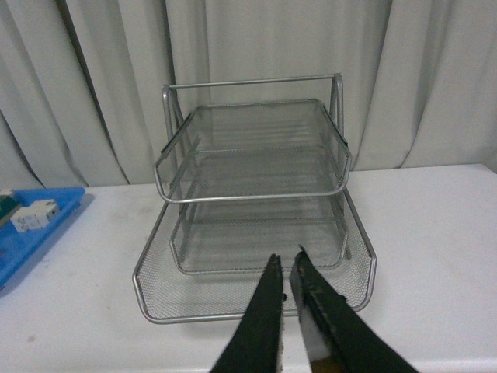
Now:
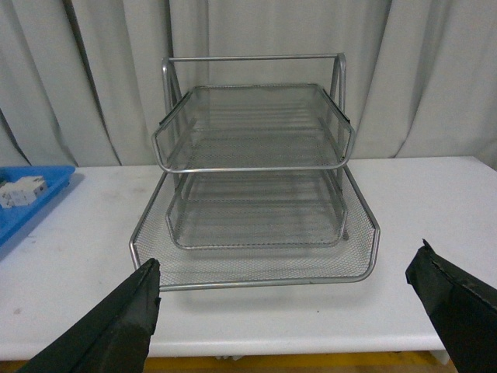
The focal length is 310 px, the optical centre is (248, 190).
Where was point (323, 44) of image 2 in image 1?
[322, 61]
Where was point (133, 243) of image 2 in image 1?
[136, 276]
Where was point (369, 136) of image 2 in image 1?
[373, 148]
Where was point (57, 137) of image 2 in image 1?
[66, 160]
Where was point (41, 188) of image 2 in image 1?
[53, 212]
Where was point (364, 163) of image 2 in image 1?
[369, 175]
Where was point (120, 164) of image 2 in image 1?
[128, 183]
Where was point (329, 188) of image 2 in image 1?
[331, 206]
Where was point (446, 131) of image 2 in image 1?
[451, 140]
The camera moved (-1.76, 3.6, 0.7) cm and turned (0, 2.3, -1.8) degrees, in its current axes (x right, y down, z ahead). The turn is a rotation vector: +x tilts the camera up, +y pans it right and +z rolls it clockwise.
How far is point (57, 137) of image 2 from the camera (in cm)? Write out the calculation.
In image 1: (66, 160)
Lens distortion: small
Without the rotation = (66, 160) rotated by (0, -2.3, 1.8) degrees = (50, 153)
Parallax in y = 153 - 137 = 16 px
Pixels from centre = 153 - 190 = -37 px
Depth = (focal length × move down - pixels from centre × move ahead) / parallax = (310 × 3.6 - (-37) × 0.7) / 16 = (1116 - (-25.9)) / 16 = 1141.9 / 16 = 71.4 cm
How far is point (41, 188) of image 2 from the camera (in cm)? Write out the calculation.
In image 1: (53, 212)
Lens distortion: small
Without the rotation = (53, 212) rotated by (0, -2.3, 1.8) degrees = (35, 206)
Parallax in y = 206 - 188 = 18 px
Pixels from centre = 206 - 190 = 16 px
Depth = (focal length × move down - pixels from centre × move ahead) / parallax = (310 × 3.6 - 16 × 0.7) / 18 = (1116 - 11.2) / 18 = 1104.8 / 18 = 61.4 cm
